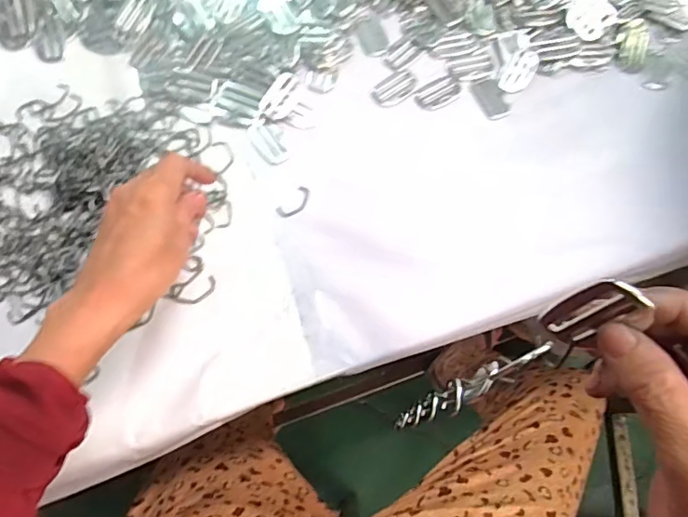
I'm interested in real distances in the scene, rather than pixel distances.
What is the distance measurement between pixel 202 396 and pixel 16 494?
13.7 cm

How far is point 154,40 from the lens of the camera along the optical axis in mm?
499

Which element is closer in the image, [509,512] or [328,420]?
[509,512]

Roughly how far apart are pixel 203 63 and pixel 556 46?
34.4 centimetres

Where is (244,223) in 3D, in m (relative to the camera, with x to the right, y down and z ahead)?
(-0.086, -0.030, 0.448)

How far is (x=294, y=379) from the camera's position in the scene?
408mm

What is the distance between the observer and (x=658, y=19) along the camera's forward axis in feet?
1.788

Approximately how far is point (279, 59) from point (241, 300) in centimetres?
23.2

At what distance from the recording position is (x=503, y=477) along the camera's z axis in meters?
0.508

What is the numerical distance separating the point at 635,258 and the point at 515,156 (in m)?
0.136

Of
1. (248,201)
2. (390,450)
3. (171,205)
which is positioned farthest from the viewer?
(390,450)

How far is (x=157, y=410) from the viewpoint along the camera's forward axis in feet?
1.282

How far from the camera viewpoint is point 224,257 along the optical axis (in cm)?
43.6

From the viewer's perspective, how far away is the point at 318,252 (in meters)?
0.439

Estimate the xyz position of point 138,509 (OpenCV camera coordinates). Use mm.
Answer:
(-196, 238, 495)

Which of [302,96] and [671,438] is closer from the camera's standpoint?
[671,438]

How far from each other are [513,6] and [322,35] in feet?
0.659

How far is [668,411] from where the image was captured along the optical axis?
17.5cm

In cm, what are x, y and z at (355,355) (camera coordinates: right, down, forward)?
(0.9, 7.7, 41.2)

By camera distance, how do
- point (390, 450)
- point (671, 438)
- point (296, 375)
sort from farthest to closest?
point (390, 450)
point (296, 375)
point (671, 438)

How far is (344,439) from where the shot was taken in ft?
3.583

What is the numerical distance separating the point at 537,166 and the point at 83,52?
17.56 inches

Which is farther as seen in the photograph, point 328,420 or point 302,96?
point 328,420
